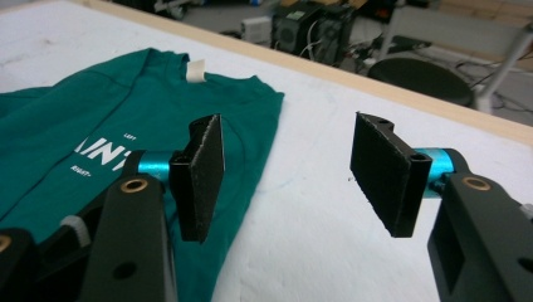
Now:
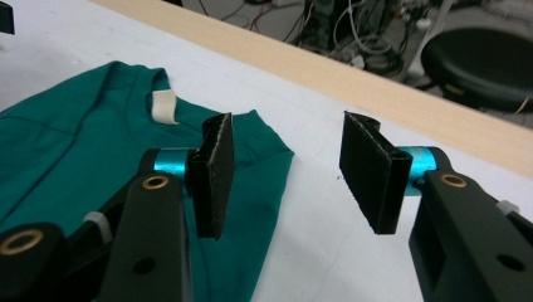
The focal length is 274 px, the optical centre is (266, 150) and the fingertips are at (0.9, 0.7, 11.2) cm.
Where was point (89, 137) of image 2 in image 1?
[142, 90]
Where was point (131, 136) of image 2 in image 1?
[173, 89]
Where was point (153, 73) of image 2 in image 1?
[182, 55]
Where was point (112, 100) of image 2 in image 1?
[152, 71]
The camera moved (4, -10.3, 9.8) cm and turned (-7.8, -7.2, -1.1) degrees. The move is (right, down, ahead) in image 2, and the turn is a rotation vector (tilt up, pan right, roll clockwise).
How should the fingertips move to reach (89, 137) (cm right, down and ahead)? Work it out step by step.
In image 1: (142, 90)
Lens distortion: small
With the camera's turn undone = (142, 90) rotated by (7.8, 7.2, 1.1) degrees = (179, 51)
Disparity in x = 179 − 89 = 90 px
Pixels from centre = 179 − 266 = -87 px
Depth = (focal length × move right − pixels from centre × move ahead) ÷ disparity = (274 × 4 − (-87) × 9.8) ÷ 90 = (1096 − (-852.6)) ÷ 90 = 1948.6 ÷ 90 = 21.7 cm
Right of the camera = (x − centre x) × depth ÷ focal length = (89 − 266) × 21.7 ÷ 274 = -14.0 cm
Down from the camera = (y − centre y) × depth ÷ focal length = (137 − 150) × 21.7 ÷ 274 = -1.0 cm
Offset = (right, down, depth) − fingertips = (-14.0, -1.0, 21.7) − (0.9, 0.7, 11.2) = (-14.9, -1.7, 10.5) cm
Would closing now pinch that exact spot? no
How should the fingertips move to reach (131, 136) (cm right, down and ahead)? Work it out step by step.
In image 1: (173, 89)
Lens distortion: small
With the camera's turn undone = (173, 89) rotated by (7.8, 7.2, 1.1) degrees = (209, 50)
Disparity in y = 50 − 136 = -86 px
Pixels from centre = 50 − 150 = -100 px
Depth = (focal length × move down − pixels from centre × move ahead) ÷ disparity = (274 × (-10.3) − (-100) × 9.8) ÷ (-86) = (-2822.2 − (-980)) ÷ (-86) = -1842.2 ÷ (-86) = 21.4 cm
Right of the camera = (x − centre x) × depth ÷ focal length = (131 − 266) × 21.4 ÷ 274 = -10.5 cm
Down from the camera = (y − centre y) × depth ÷ focal length = (136 − 150) × 21.4 ÷ 274 = -1.1 cm
Offset = (right, down, depth) − fingertips = (-10.5, -1.1, 21.4) − (0.9, 0.7, 11.2) = (-11.4, -1.8, 10.2) cm
Would closing now pinch that exact spot? no
